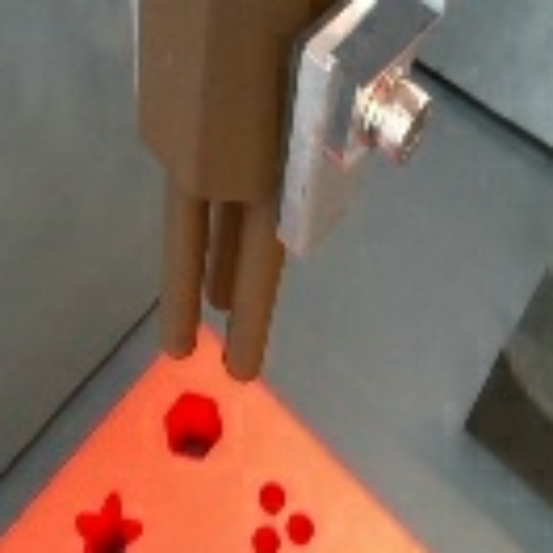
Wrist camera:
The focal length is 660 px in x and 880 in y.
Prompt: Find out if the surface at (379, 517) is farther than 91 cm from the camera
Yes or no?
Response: No.

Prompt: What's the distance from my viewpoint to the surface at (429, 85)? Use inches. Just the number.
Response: 24.9

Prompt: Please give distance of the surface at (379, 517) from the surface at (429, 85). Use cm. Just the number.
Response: 35.7

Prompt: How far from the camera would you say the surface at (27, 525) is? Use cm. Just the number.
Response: 35.5

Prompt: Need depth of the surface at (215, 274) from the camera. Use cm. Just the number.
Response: 19.3

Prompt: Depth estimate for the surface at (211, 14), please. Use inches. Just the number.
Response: 4.6

